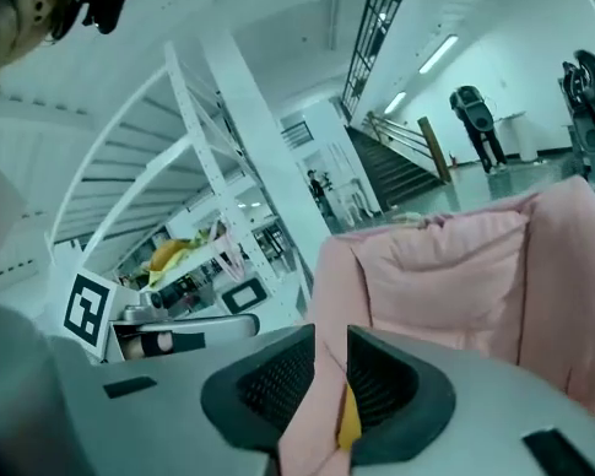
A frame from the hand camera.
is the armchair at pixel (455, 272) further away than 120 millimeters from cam yes
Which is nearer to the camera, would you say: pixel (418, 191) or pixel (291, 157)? Going with pixel (291, 157).
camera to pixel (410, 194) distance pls 2788 millimeters, roughly.
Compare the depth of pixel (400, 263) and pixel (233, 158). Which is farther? That's pixel (233, 158).
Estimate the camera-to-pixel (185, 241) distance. The depth is 858 millimeters.
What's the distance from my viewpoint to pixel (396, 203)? Roughly 2829 millimeters from the viewpoint.
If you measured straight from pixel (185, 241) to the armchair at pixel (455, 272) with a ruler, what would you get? About 1021 millimeters apart.
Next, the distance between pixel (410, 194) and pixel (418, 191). approx 170 millimeters
